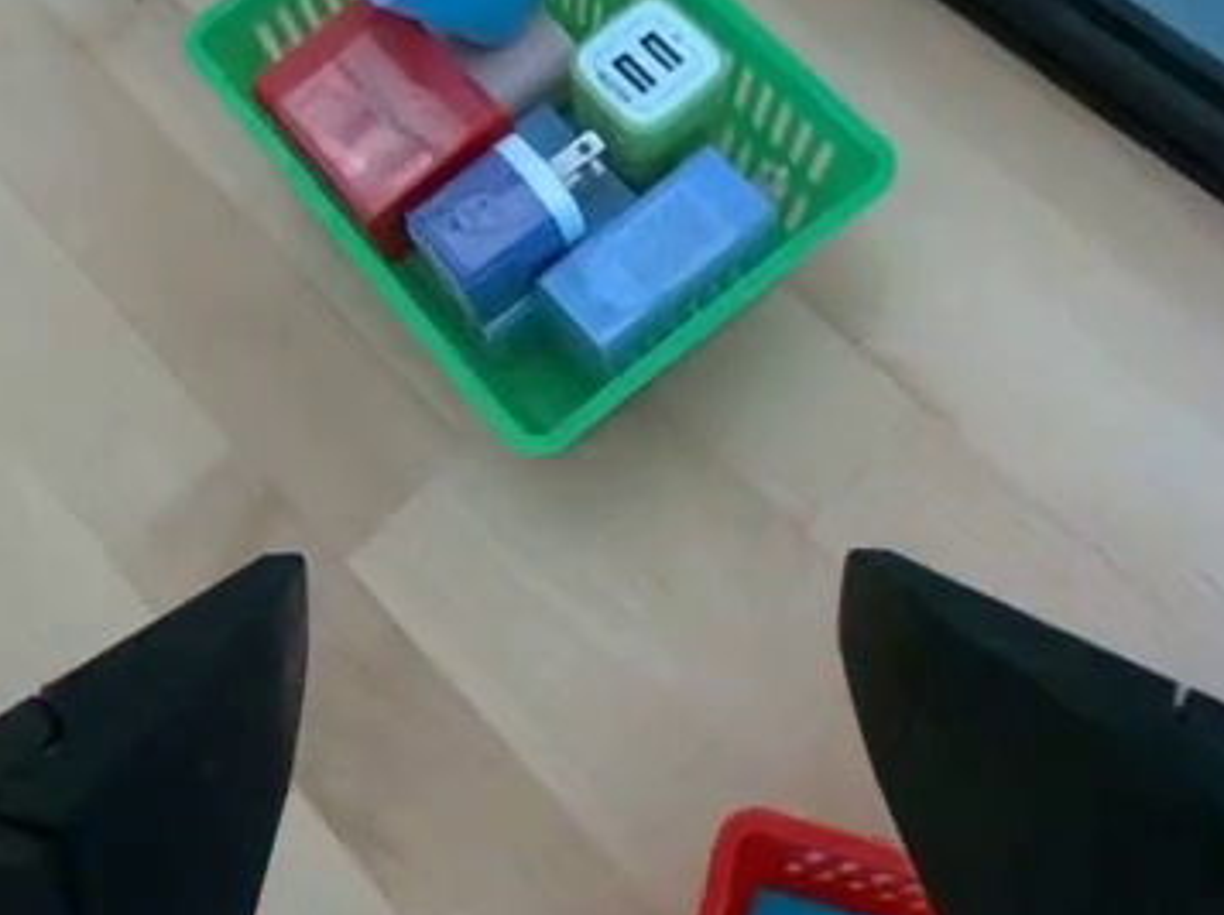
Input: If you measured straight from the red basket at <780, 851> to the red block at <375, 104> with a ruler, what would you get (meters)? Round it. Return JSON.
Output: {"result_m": 0.20}
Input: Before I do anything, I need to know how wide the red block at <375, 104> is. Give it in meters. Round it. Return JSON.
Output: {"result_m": 0.04}
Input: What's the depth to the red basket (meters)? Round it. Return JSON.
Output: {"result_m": 0.23}
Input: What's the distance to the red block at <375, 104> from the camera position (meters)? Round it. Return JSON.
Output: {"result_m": 0.28}
